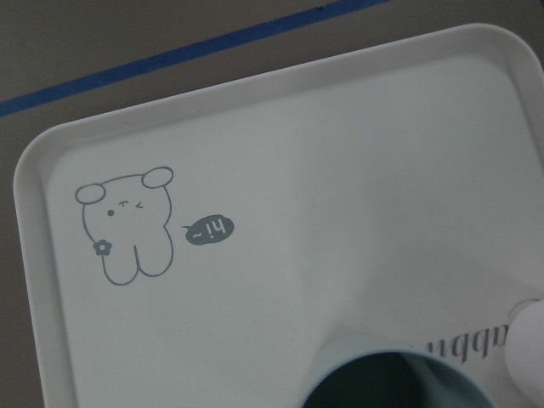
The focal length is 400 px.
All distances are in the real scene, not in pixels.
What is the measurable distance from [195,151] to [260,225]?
0.059m

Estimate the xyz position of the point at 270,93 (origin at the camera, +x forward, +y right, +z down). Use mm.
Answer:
(236, -1, -67)

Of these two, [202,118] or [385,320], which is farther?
[202,118]

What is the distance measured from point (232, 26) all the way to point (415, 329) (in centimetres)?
21.0

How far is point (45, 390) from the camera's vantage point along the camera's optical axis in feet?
0.708

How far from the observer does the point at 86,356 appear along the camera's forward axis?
0.733 feet

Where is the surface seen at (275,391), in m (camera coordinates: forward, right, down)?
(0.216, 0.002, 0.101)

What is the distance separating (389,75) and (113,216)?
18.4 centimetres

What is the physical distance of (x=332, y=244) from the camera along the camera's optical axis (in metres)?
0.225

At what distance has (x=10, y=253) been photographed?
236 millimetres

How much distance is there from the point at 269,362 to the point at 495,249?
0.141m

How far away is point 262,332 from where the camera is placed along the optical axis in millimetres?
220

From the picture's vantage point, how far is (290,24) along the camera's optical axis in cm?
24.7

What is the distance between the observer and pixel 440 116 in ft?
0.759

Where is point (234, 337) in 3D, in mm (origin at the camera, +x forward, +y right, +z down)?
(221, -21, 74)

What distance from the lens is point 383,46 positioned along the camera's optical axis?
23.0 cm

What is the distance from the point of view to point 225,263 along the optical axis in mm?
227

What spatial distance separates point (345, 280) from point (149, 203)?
0.122 m

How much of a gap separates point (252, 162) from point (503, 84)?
0.155 meters
